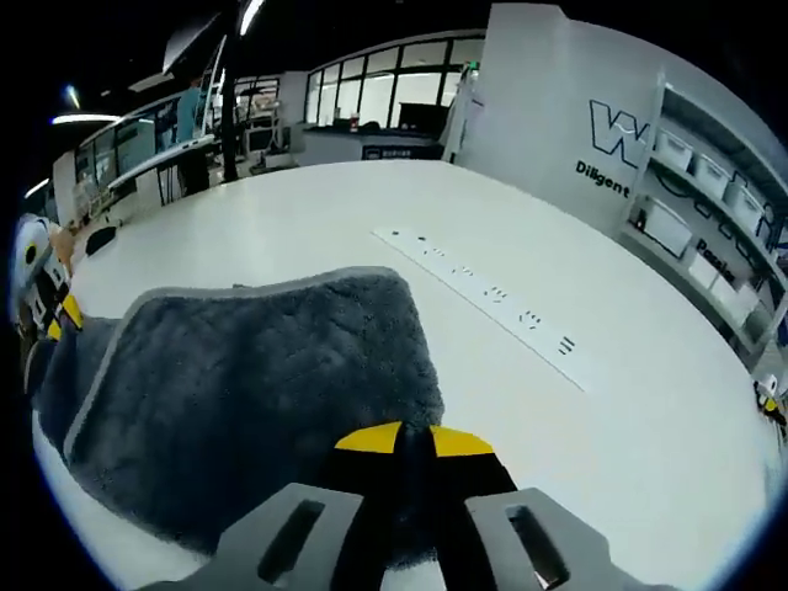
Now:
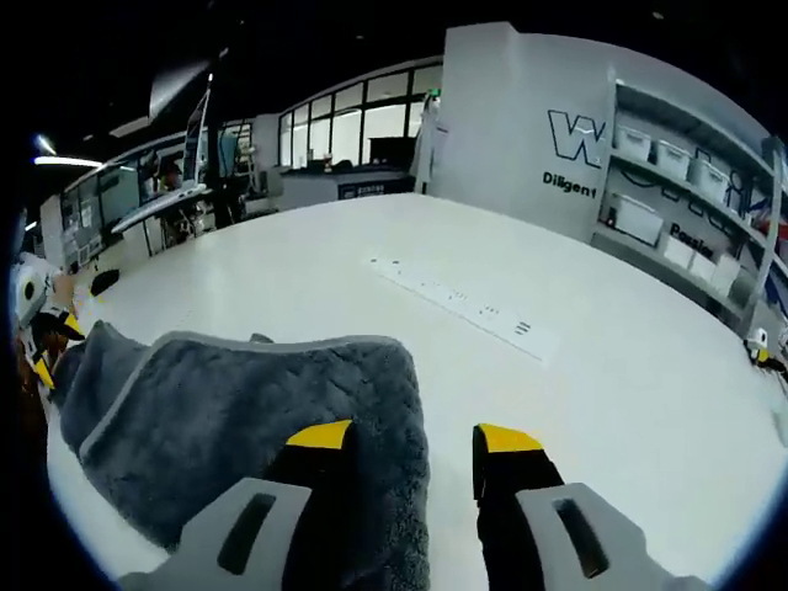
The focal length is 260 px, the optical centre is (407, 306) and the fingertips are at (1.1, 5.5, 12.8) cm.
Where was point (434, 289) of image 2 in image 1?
[464, 279]
